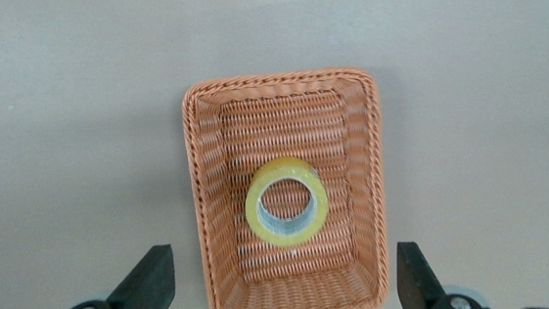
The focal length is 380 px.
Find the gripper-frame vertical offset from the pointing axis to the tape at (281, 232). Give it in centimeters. The gripper should go 15.3 cm down.
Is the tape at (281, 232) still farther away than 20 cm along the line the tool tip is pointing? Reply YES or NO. YES.
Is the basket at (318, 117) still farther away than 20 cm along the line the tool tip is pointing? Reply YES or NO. YES.
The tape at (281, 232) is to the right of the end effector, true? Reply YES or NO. NO.
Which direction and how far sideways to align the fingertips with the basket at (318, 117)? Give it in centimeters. Looks like 2.5 cm to the right.
